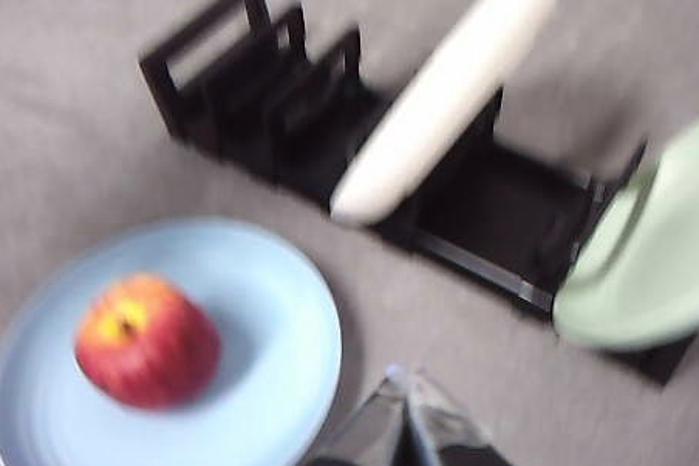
the way the plate at (90,460) has to move sideways to be horizontally centred in the shot: right.
Looking at the image, the plate at (90,460) is positioned relative to the apple at (149,346) in this vertical direction: down.
the way the apple at (149,346) has to move sideways to be horizontally centred in the shot: right.
